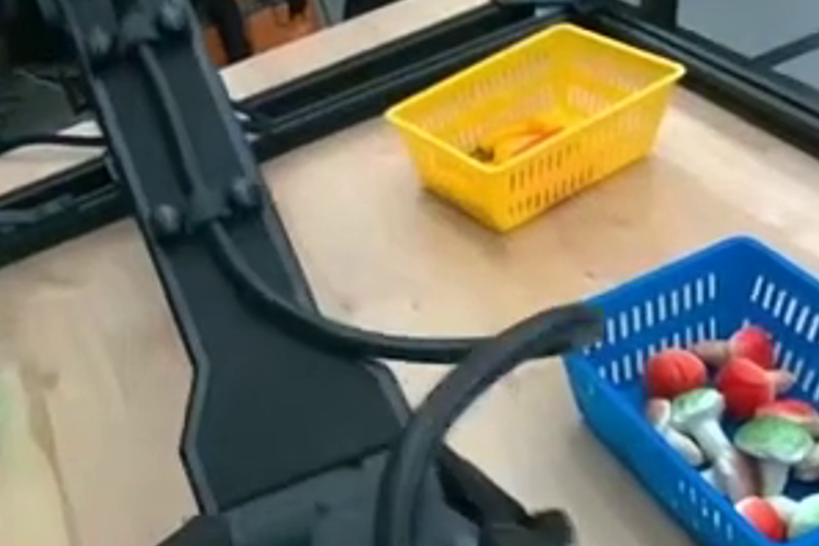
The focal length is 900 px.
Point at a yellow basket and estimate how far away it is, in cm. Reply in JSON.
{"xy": [569, 75], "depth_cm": 62.1}
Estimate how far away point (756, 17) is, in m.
2.328
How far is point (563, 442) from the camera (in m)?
0.435
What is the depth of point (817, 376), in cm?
40.2
